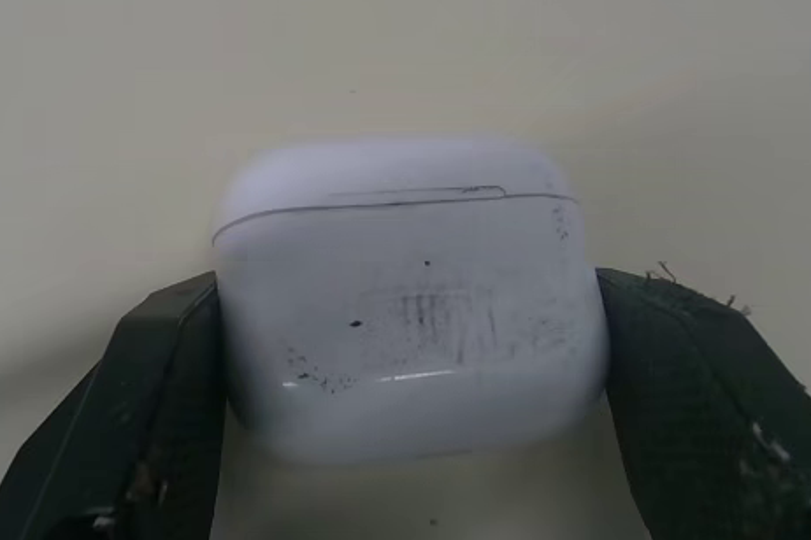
The width of the white earbud case is 1.9 inches.
